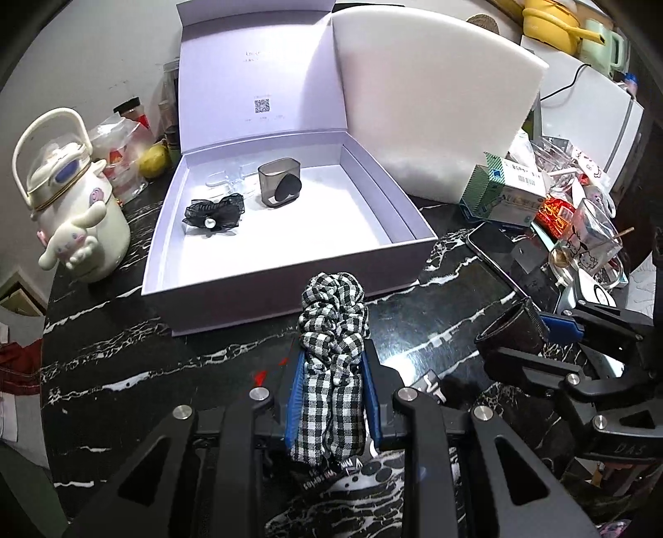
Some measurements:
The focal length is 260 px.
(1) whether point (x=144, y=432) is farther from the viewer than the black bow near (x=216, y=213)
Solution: No.
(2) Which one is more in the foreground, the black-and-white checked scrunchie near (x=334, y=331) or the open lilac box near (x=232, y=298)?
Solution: The black-and-white checked scrunchie.
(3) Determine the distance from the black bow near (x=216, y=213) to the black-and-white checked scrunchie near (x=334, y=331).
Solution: 18.9 cm.
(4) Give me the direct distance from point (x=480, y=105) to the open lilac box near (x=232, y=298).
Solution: 31.7 cm.
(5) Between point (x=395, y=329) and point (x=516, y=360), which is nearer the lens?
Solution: Point (x=516, y=360).
